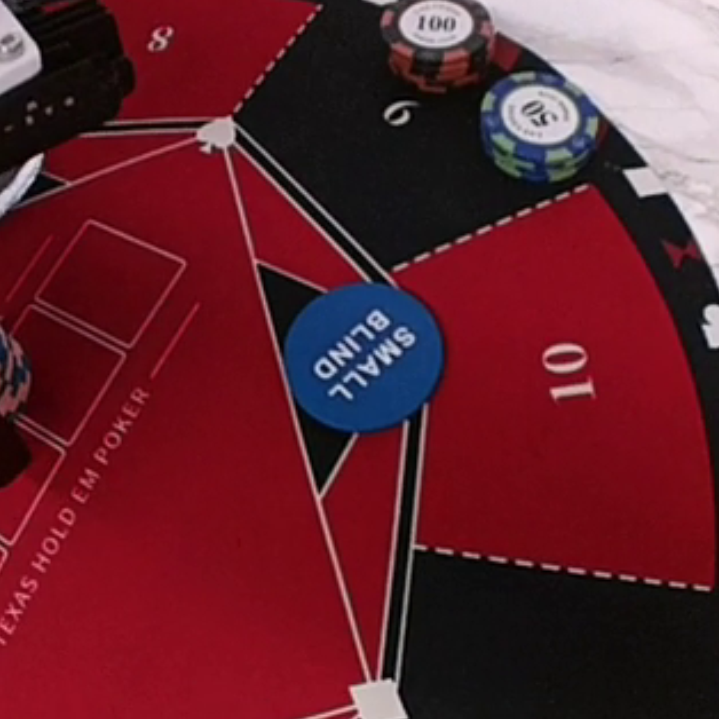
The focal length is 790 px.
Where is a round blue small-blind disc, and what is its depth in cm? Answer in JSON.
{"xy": [362, 349], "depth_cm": 23.8}
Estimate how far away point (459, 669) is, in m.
0.211
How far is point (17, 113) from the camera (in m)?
0.156
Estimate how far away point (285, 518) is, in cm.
22.8
